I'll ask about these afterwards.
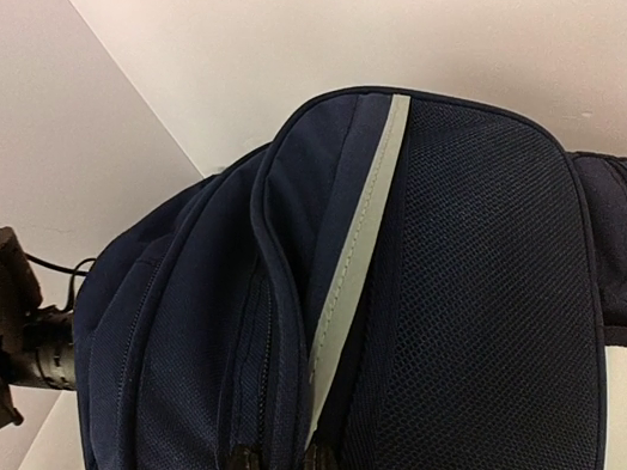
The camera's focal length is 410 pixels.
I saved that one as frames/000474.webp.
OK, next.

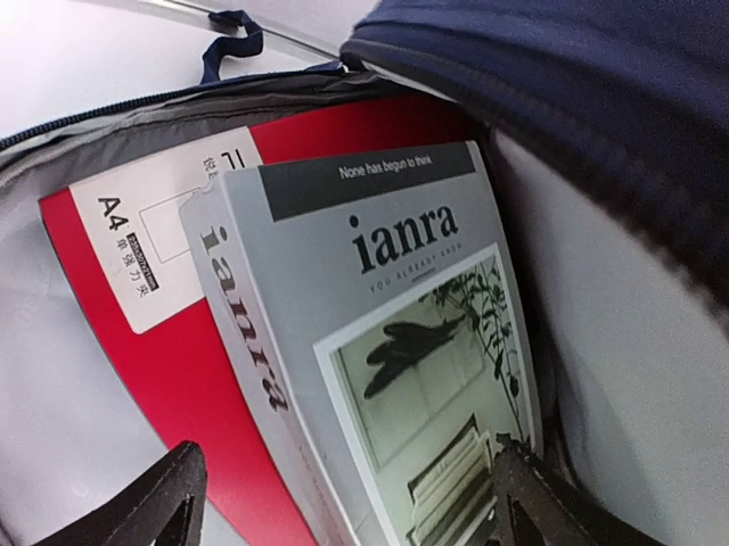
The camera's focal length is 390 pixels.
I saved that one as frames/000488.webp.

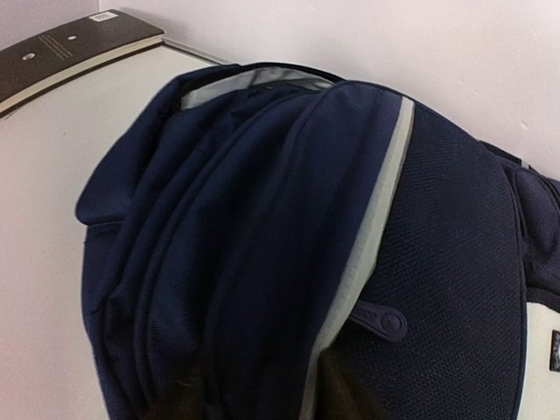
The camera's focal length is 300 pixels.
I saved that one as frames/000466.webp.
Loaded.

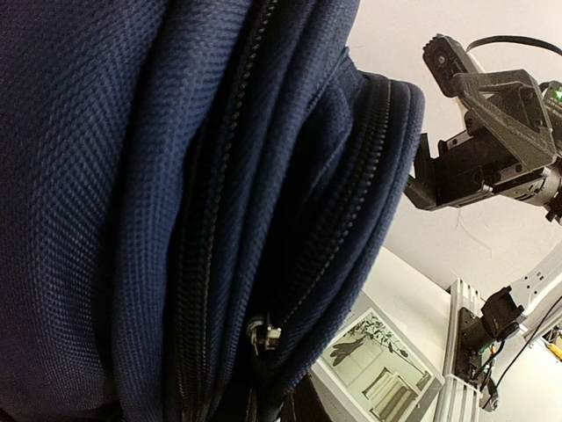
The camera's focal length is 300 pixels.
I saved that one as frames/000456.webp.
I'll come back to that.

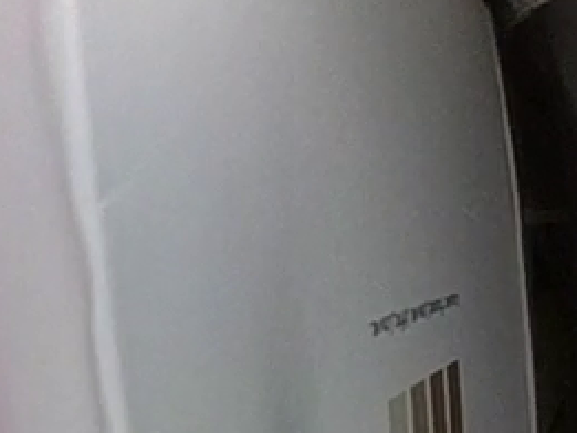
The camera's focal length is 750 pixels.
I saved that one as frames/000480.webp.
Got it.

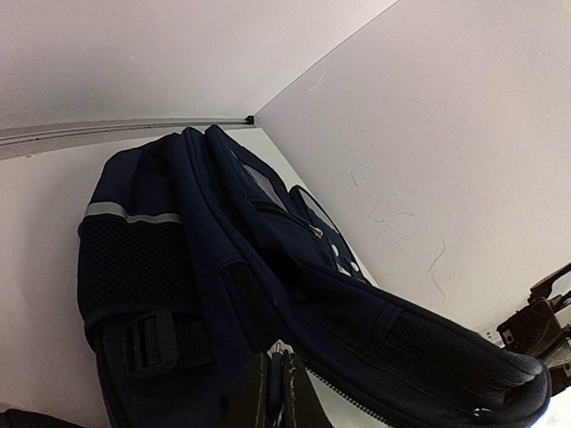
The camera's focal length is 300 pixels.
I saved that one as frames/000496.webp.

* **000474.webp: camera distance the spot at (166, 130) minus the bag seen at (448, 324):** 53 cm
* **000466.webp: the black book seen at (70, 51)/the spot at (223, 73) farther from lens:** the black book seen at (70, 51)
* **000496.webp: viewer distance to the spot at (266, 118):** 81 cm
